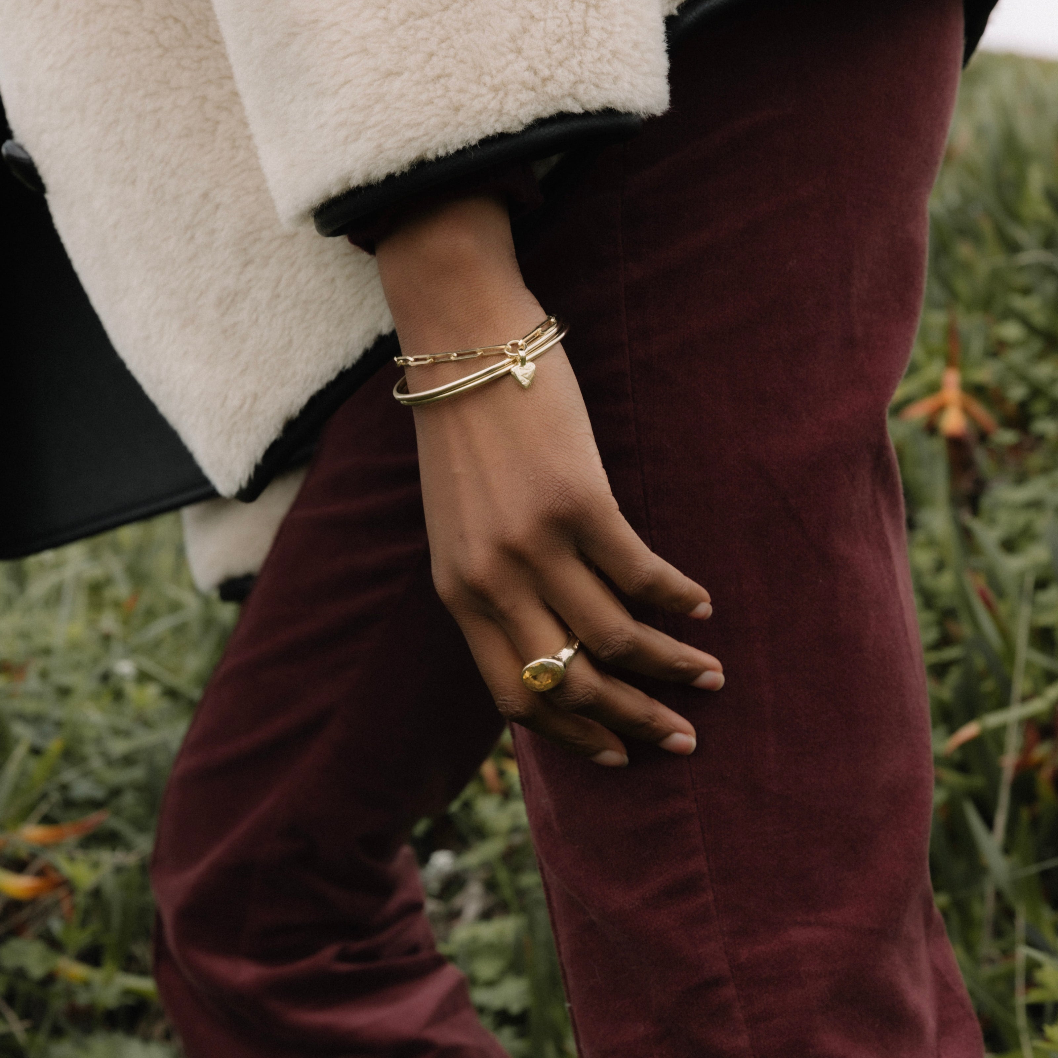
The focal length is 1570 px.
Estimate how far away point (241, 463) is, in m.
0.699
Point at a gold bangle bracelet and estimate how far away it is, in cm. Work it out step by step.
Position in the image: (493, 371)
Edge pixels: (402, 403), (565, 336)
Size in pixels = √((565 - 402)² + (403 - 336)²) = 176 px
Actual size ≈ 6.7 cm
Depth = focal length × actual size / size in pixels = 1570 × 6.7 / 176 = 59.8 cm
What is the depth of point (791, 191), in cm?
63.4
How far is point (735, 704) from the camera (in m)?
0.630
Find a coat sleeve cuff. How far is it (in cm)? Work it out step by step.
Position in the image: (471, 164)
Edge pixels: (312, 218), (639, 116)
Size in pixels = √((639 - 312)² + (218 - 116)²) = 343 px
Actual size ≈ 12.5 cm
Depth = focal length × actual size / size in pixels = 1570 × 12.5 / 343 = 57.2 cm
